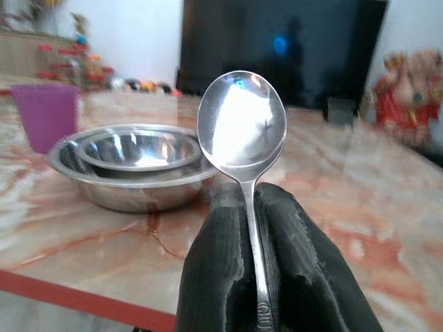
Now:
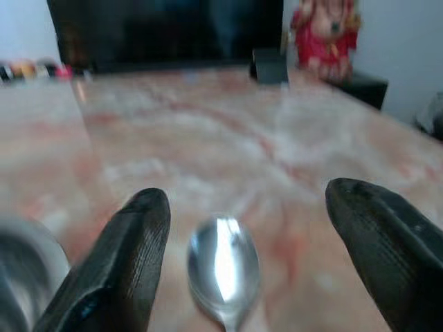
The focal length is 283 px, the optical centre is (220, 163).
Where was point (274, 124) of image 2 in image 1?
[330, 143]
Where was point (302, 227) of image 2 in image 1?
[328, 179]
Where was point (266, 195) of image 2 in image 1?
[311, 166]
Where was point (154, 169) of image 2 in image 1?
hidden
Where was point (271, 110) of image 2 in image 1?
[331, 137]
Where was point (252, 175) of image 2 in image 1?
[306, 158]
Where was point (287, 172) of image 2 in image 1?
[329, 162]
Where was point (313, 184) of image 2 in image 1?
[343, 169]
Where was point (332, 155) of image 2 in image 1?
[364, 163]
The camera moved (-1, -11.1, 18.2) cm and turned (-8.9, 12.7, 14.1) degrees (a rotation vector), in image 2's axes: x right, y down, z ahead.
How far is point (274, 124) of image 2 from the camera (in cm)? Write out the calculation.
Same point in image 1: (330, 143)
Lens distortion: small
Without the rotation = (330, 143) rotated by (8.9, -12.7, -14.1) degrees = (252, 82)
Parallax in y = 82 − 124 = -42 px
Pixels from centre = 82 − 163 = -81 px
Depth = (focal length × move down − pixels from centre × move ahead) / parallax = (283 × (-11.1) − (-81) × 18.2) / (-42) = (-3141.3 − (-1474.2)) / (-42) = -1667.1 / (-42) = 39.7 cm
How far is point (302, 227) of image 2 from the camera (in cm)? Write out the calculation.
Same point in image 1: (328, 179)
Lens distortion: small
Without the rotation = (328, 179) rotated by (8.9, -12.7, -14.1) degrees = (257, 117)
Parallax in y = 117 − 227 = -110 px
Pixels from centre = 117 − 163 = -46 px
Depth = (focal length × move down − pixels from centre × move ahead) / parallax = (283 × (-11.1) − (-46) × 18.2) / (-110) = (-3141.3 − (-837.2)) / (-110) = -2304.1 / (-110) = 20.9 cm
